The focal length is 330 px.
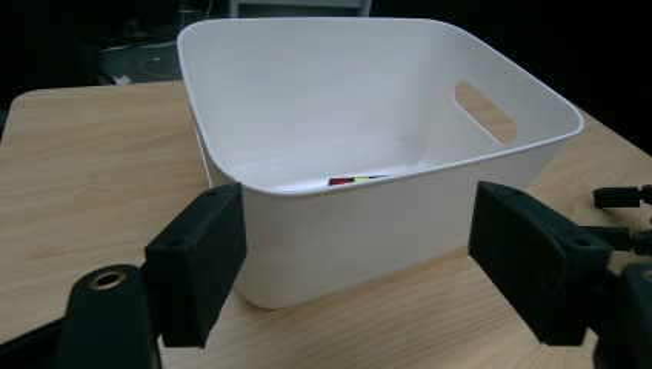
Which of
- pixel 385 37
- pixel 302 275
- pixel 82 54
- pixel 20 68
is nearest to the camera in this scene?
pixel 302 275

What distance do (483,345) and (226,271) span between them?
0.26 m

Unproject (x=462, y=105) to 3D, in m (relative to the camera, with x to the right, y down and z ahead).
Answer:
(0.214, -0.123, 0.517)

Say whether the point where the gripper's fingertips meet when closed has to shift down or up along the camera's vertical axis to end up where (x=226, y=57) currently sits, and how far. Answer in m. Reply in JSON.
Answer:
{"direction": "up", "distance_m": 0.107}

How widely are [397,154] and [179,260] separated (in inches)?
13.90

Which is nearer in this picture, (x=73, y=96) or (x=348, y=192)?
(x=348, y=192)

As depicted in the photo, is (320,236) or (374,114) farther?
(374,114)

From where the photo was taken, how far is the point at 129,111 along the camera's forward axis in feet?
1.26

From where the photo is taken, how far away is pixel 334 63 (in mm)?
311

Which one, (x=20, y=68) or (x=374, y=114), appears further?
(x=20, y=68)

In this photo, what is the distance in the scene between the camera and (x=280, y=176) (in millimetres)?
345

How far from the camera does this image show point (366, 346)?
248mm

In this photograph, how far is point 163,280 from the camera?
0.222 feet

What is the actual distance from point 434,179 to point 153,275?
0.15 m

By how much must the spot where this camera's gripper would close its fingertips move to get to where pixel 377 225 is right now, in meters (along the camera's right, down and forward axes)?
(0.020, 0.018, 0.083)

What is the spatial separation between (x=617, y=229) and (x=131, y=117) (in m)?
0.52

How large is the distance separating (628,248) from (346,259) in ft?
0.98

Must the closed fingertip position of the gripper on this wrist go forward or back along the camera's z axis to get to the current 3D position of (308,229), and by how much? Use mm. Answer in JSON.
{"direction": "forward", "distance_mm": 58}

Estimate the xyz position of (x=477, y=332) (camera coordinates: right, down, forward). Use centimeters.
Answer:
(12.4, 12.1, 26.9)

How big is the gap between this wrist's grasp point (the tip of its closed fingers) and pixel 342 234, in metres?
0.08

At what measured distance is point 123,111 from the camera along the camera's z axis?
0.38 meters

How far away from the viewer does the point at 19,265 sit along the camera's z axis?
0.811 feet

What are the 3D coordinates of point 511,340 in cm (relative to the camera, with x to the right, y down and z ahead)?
(15.2, 12.7, 26.8)

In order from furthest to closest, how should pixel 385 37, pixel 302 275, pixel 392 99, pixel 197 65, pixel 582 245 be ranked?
pixel 392 99 → pixel 385 37 → pixel 197 65 → pixel 302 275 → pixel 582 245

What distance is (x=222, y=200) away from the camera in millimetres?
87

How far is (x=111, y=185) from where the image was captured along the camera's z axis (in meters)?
0.31

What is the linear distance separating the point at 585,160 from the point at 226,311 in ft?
1.67
